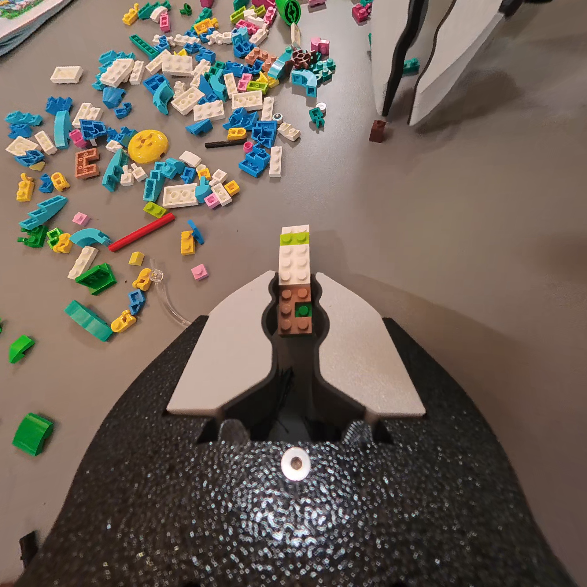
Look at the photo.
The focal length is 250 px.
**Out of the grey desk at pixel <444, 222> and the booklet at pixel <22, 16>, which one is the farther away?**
The booklet

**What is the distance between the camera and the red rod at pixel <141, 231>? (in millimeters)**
165 mm

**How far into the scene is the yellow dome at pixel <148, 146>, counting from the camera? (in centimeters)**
18.5 cm

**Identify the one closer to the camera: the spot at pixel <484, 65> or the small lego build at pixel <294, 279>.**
The small lego build at pixel <294, 279>

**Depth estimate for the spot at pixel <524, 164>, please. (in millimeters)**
160 mm

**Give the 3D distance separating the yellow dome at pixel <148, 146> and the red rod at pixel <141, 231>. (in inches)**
2.9 in

